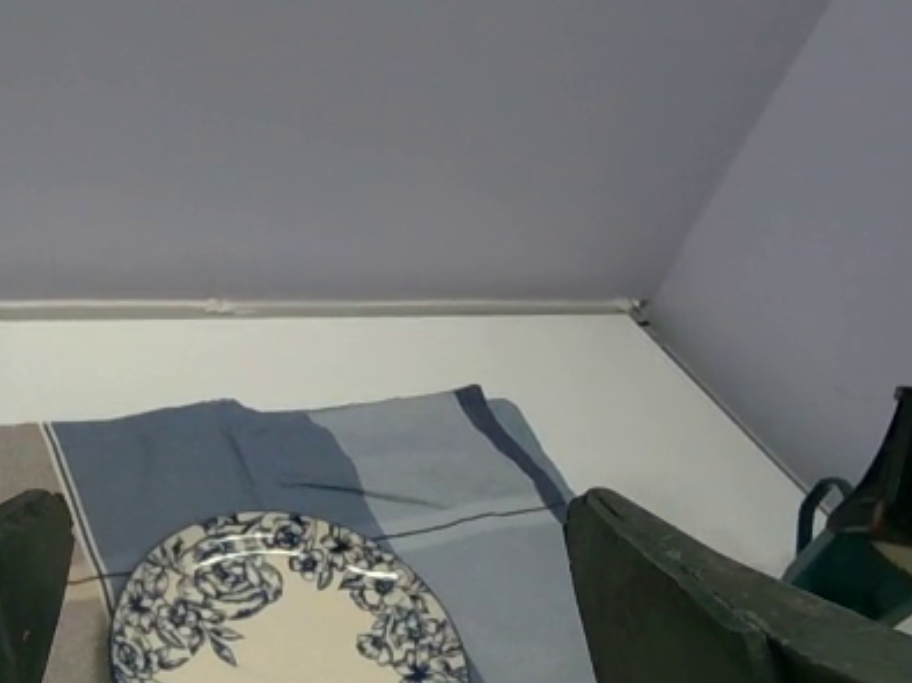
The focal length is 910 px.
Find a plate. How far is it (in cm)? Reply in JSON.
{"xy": [292, 674], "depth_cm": 53.2}
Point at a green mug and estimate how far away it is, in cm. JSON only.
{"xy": [885, 582], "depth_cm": 60.7}
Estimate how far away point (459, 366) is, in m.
0.86
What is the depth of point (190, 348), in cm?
75.3
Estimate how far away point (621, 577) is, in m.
0.12
